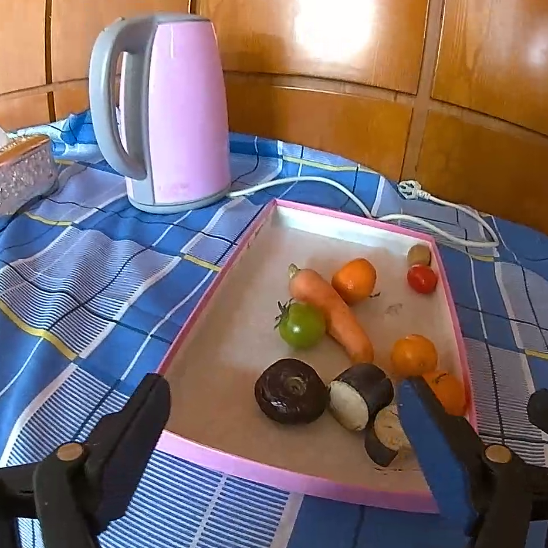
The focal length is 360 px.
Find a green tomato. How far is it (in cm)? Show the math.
Position in the image: (300, 322)
Endpoints: (276, 324), (325, 327)
Apparent size = √((325 - 276)² + (327 - 324)²) = 49 px
Actual size ≈ 3.4 cm
Distance from the camera = focal length × actual size / apparent size = 360 × 3.4 / 49 = 25.0 cm
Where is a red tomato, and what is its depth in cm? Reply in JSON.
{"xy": [420, 277], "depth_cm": 32.6}
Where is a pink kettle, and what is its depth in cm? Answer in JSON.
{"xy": [169, 145], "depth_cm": 37.5}
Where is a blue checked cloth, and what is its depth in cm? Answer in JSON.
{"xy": [0, 344], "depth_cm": 22.2}
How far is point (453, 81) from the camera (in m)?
0.438
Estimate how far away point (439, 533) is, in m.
0.149
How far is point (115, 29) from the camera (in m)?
0.261
